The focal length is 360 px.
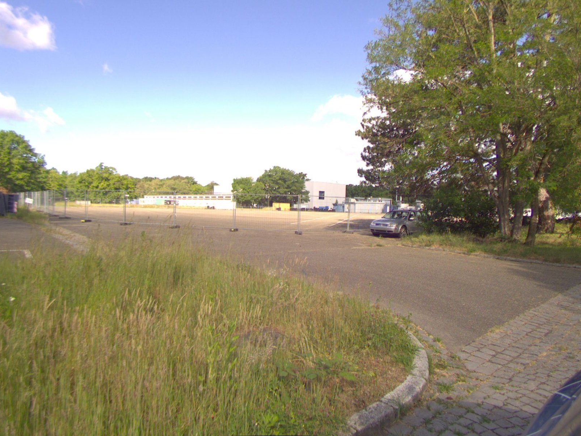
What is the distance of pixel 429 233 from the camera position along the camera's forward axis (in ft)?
54.7

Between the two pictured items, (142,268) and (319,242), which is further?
(319,242)

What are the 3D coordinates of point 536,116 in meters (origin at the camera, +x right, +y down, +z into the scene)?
(7.82, -3.10, 11.74)

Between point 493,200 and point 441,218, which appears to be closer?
point 493,200

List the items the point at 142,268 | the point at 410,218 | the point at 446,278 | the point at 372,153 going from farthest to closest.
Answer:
1. the point at 372,153
2. the point at 410,218
3. the point at 446,278
4. the point at 142,268

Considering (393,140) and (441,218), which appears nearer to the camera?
(441,218)

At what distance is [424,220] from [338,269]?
33.7ft

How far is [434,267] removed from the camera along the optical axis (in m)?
9.30

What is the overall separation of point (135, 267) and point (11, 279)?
1321mm

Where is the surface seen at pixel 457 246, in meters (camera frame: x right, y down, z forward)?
(6.22, 1.02, 13.71)

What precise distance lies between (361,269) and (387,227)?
1013 centimetres

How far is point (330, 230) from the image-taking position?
71.9 ft

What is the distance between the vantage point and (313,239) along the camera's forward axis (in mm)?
15714

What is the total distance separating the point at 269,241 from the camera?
1451cm

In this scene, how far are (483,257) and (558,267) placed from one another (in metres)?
1.94

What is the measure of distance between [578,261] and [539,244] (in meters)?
4.24

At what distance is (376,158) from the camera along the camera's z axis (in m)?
22.9

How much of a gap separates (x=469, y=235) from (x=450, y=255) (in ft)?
13.1

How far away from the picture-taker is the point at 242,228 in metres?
20.7

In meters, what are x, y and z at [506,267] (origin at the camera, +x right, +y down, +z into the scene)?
(5.81, 1.27, 9.96)

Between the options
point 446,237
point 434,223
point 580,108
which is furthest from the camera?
point 434,223

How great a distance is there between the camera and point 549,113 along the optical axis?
10206mm

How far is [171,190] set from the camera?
64.9ft
